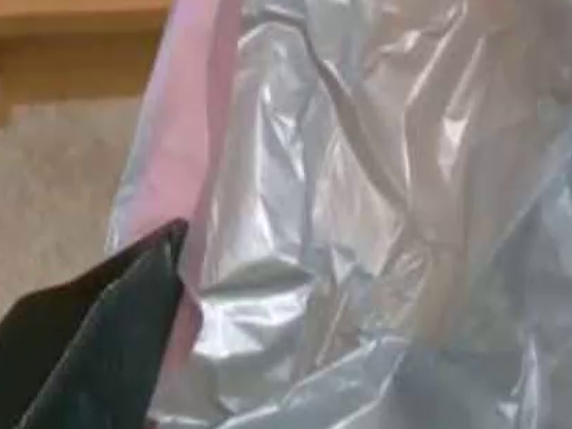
The distance between the lens and the surface at (x=31, y=45) is 0.460 metres.
The 3D distance between the surface at (x=59, y=70) and the surface at (x=67, y=147) comes to 0.038 metres.
The distance between the lens and the surface at (x=18, y=93) is 0.485 metres.
From where the picture was taken, the surface at (x=61, y=127) is about 0.484 metres away.
Along the camera's viewing axis, the surface at (x=59, y=70) is 0.476 metres out.
